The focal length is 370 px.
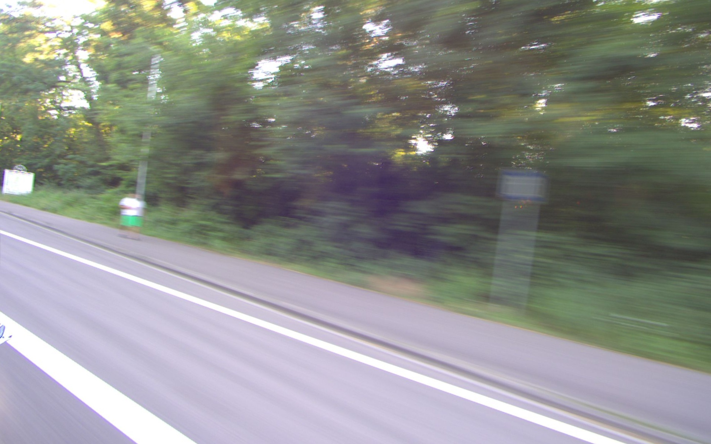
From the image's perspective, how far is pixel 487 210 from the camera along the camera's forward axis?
9052 mm

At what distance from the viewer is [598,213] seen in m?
7.79

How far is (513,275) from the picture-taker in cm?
790

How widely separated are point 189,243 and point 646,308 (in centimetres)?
1396

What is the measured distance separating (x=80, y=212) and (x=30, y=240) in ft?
43.0

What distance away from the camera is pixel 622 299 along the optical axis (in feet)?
22.4

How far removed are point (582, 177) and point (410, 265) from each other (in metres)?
4.65

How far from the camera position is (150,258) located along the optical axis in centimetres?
1003

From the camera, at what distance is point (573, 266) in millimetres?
8170

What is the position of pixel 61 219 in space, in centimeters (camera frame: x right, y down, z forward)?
(-1540, -62, 1902)

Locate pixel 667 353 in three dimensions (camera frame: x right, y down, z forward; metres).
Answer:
(5.25, 1.98, 6.18)

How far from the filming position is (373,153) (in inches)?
404

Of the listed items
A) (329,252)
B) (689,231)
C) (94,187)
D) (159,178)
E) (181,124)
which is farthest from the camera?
(94,187)

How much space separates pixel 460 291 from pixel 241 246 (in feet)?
29.8

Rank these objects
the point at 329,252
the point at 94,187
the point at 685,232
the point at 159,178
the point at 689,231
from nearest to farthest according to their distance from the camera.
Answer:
the point at 685,232, the point at 689,231, the point at 329,252, the point at 159,178, the point at 94,187

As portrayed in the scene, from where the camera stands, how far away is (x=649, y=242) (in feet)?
26.1

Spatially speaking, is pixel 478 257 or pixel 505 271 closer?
pixel 505 271

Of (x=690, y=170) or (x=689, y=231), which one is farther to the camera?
(x=689, y=231)

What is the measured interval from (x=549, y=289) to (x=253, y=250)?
29.9ft

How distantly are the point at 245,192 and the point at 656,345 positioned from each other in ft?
47.1

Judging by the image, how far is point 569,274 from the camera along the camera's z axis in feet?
26.1

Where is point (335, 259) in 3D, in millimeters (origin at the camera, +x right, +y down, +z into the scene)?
(-643, 807, 10929)

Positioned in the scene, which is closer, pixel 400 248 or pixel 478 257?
pixel 478 257
